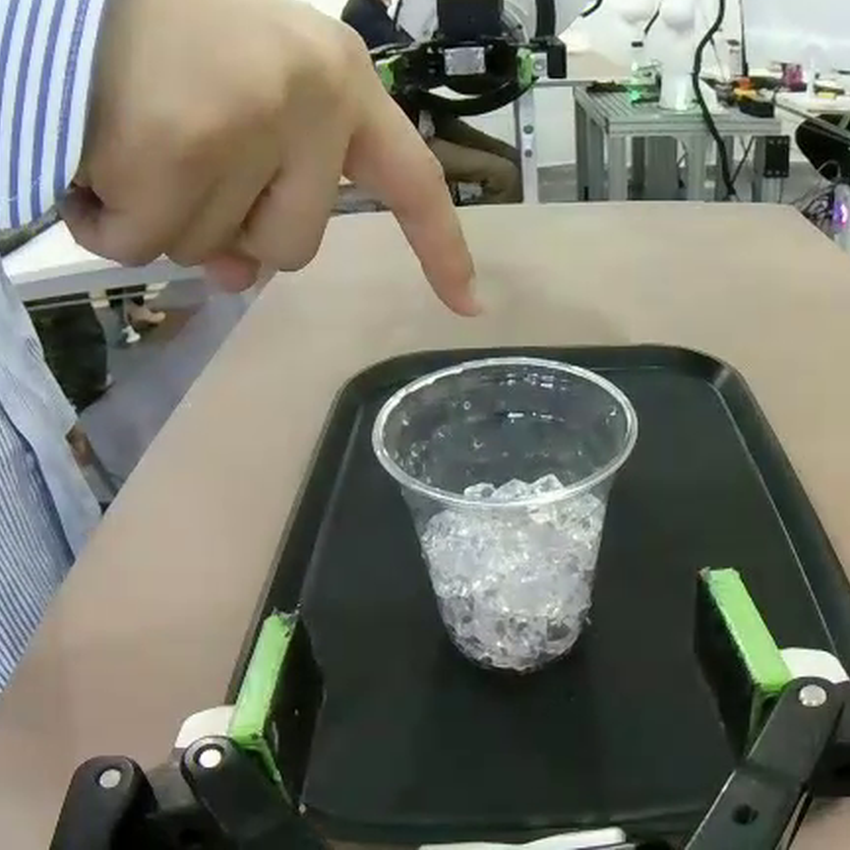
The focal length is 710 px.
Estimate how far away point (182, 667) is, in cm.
29.1
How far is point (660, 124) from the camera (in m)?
2.112
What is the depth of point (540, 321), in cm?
55.8
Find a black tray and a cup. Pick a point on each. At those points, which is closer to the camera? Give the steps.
Black tray: at (433, 750), depth ≈ 25.6 cm
Cup: at (504, 451), depth ≈ 29.4 cm
Depths: 25.6 < 29.4
Closer to the camera: black tray
